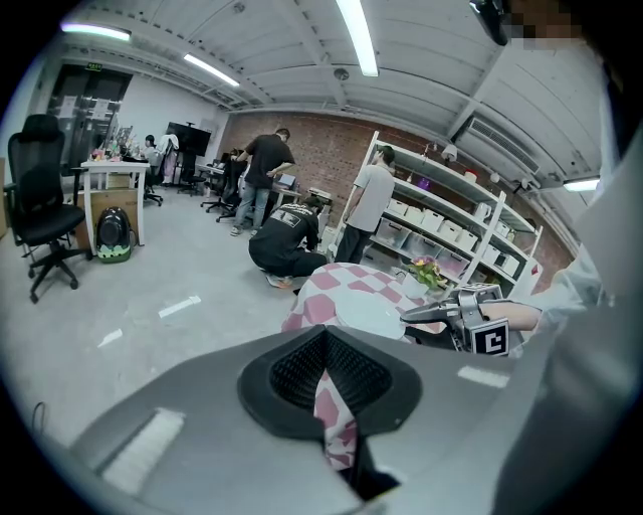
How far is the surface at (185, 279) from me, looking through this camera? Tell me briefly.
From the viewpoint of this photo, the surface at (185, 279) is 91.9 cm away.
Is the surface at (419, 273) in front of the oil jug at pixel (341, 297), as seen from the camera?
I can't spot any oil jug.
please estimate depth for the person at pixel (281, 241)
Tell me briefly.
The camera is separated from the person at pixel (281, 241) by 112.8 cm.
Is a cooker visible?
no
